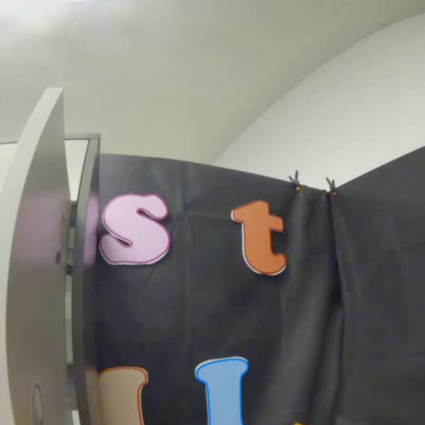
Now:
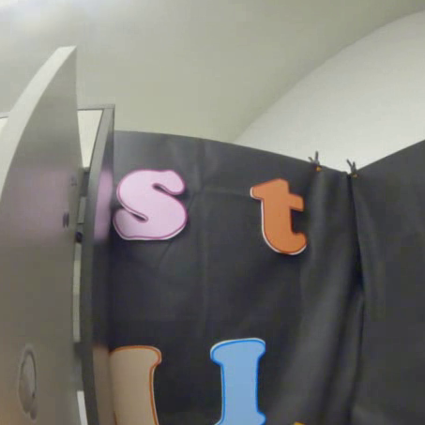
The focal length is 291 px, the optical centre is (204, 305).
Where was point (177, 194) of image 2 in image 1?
[161, 219]
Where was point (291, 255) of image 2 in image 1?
[271, 276]
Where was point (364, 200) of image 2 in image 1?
[343, 218]
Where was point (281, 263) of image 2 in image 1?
[262, 283]
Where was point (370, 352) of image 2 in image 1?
[350, 366]
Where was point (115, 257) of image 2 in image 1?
[102, 282]
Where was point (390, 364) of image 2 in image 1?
[370, 377]
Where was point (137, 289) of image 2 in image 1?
[123, 312]
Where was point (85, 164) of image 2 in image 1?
[73, 197]
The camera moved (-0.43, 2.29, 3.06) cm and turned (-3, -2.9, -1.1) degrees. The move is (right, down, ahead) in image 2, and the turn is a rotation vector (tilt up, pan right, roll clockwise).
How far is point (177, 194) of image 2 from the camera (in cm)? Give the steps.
In image 1: (161, 219)
Lens distortion: too large to triangulate
Depth ≈ 72.1 cm
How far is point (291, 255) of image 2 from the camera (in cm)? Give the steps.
In image 1: (271, 276)
Lens distortion: too large to triangulate
Depth ≈ 78.3 cm
